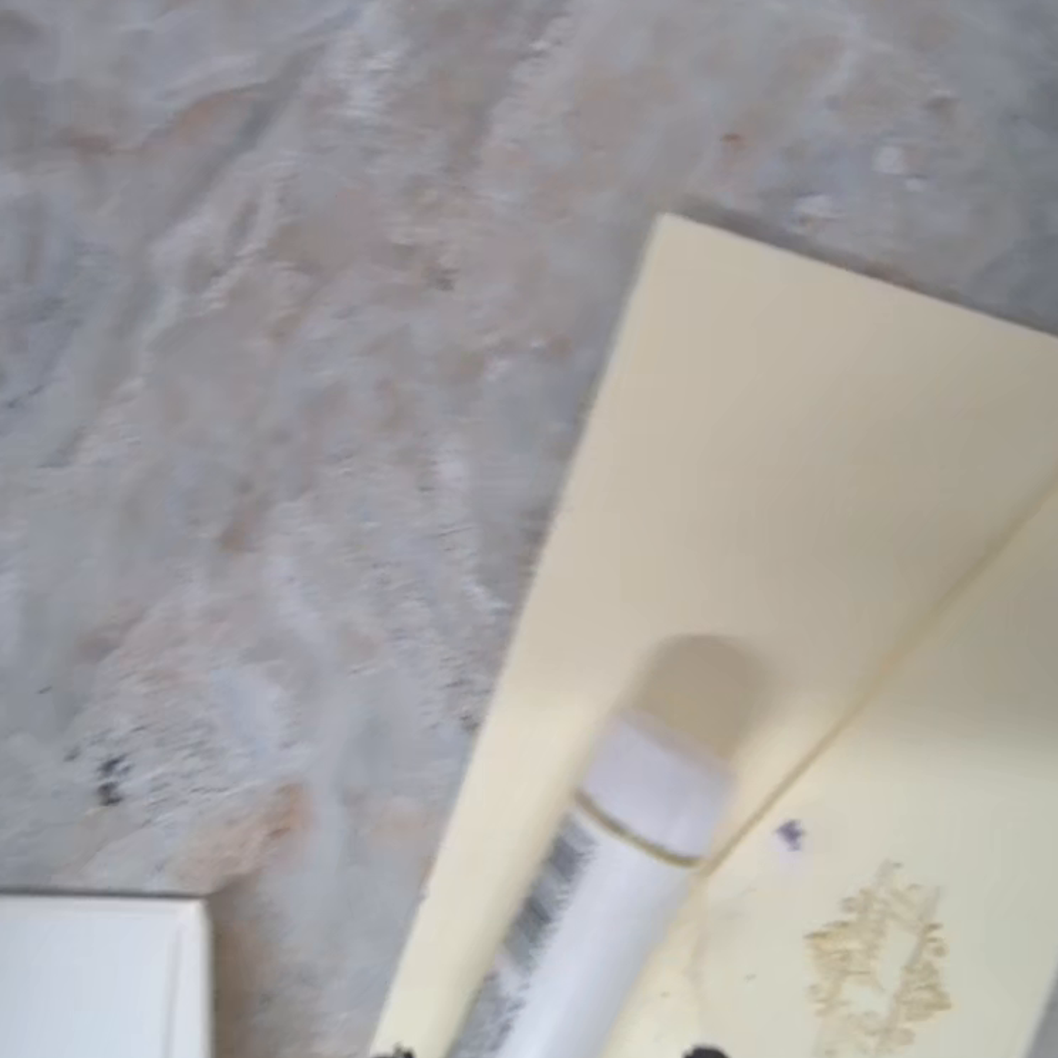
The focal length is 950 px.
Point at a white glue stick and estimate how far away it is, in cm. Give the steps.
Position in the image: (583, 930)
Edges: (497, 957), (617, 1016)
Span in the image = √((617 − 497)² + (1016 − 957)²) = 134 px
Physical span ≈ 2.3 cm
Distance = focal length × physical span ÷ span in the image = 950 × 2.3 ÷ 134 = 16.3 cm
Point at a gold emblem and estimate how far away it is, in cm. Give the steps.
Position in the image: (878, 963)
Edges: (810, 968), (947, 954)
Span in the image = √((947 − 810)² + (968 − 954)²) = 138 px
Physical span ≈ 2.4 cm
Distance = focal length × physical span ÷ span in the image = 950 × 2.4 ÷ 138 = 16.5 cm
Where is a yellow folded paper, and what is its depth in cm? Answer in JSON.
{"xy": [910, 532], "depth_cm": 17.7}
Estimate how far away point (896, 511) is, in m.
0.178
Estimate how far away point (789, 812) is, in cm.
17.8
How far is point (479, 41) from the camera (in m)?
0.209
